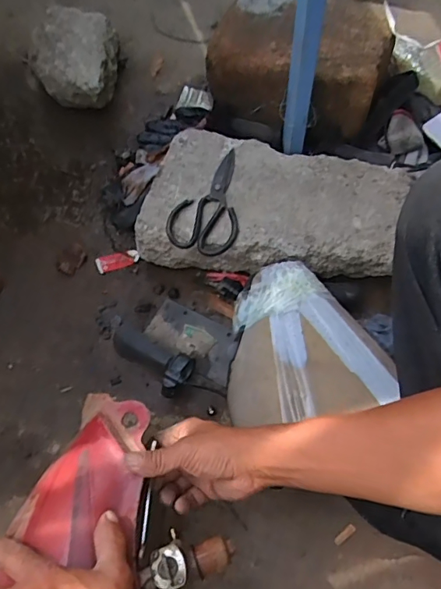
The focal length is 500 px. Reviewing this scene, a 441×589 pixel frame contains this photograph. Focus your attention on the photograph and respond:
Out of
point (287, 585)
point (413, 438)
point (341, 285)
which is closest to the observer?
point (413, 438)

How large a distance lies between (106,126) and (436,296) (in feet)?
2.435

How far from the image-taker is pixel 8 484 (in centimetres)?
67.2

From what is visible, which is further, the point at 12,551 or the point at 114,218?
the point at 114,218

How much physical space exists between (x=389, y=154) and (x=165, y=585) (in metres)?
0.710

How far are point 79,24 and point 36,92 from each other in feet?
0.493

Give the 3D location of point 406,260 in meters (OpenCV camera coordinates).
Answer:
(0.156, -0.028, 0.407)

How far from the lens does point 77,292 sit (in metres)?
0.803

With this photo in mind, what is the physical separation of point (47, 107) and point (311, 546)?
2.833 feet

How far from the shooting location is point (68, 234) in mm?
843

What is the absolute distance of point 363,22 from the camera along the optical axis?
0.783 m

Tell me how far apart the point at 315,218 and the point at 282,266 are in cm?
11.1

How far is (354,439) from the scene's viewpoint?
0.402 meters

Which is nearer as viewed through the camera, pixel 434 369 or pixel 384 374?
pixel 434 369

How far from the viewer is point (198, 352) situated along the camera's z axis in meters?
0.751

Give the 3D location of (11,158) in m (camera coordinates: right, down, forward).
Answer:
(-0.375, -0.243, 0.929)

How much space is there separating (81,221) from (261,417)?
477mm

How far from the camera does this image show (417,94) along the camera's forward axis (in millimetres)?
839

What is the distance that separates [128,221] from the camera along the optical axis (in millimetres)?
851

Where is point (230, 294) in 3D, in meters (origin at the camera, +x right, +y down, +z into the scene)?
(0.017, 0.001, 0.785)

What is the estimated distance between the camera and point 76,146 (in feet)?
3.030

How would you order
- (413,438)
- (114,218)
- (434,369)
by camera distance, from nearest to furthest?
(413,438) → (434,369) → (114,218)

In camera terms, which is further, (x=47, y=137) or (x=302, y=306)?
(x=47, y=137)
